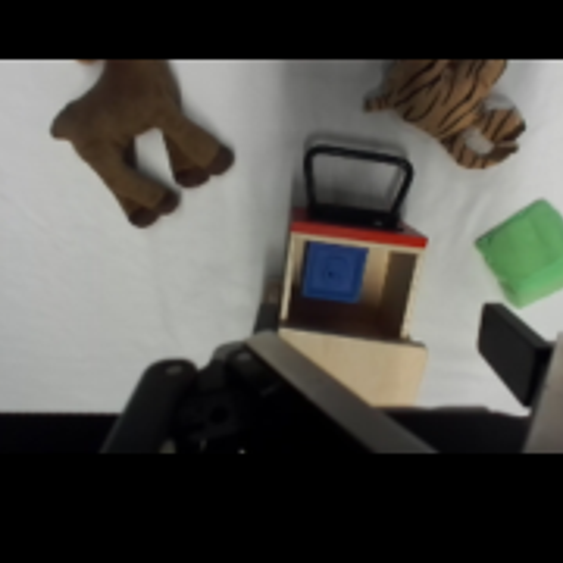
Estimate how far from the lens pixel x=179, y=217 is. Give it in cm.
40.7 cm

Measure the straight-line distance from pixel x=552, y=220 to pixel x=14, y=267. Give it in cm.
57.9 cm

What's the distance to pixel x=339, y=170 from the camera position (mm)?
377 mm

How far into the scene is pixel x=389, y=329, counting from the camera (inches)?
14.8 in

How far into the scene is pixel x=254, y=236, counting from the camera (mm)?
412 mm

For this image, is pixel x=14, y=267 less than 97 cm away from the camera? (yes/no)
yes

